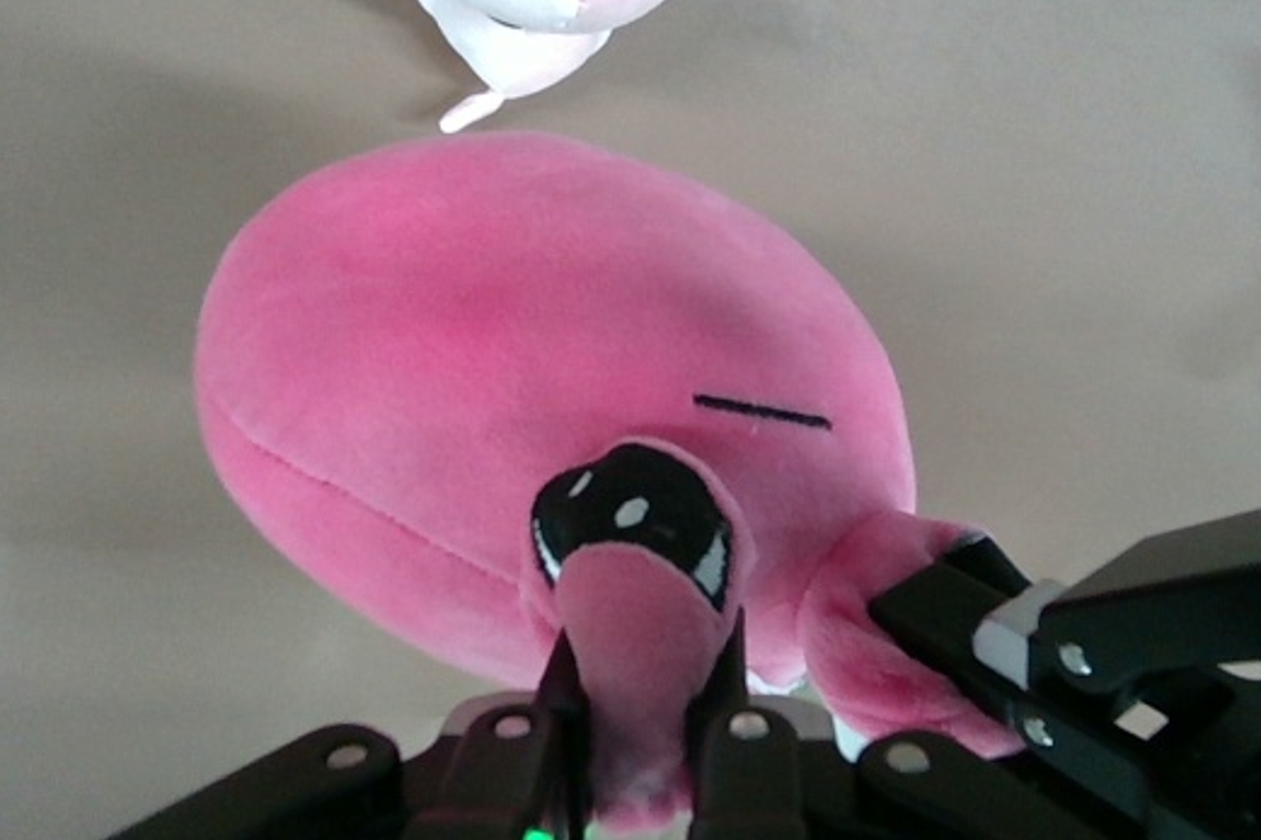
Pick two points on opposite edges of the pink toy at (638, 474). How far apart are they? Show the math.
Real size ≈ 12.0 cm
Endpoints: (475, 671), (814, 264)
Apparent size = √((814 − 475)² + (671 − 264)²) = 530 px
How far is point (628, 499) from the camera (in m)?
0.160
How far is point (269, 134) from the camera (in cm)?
45.2
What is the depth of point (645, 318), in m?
0.202
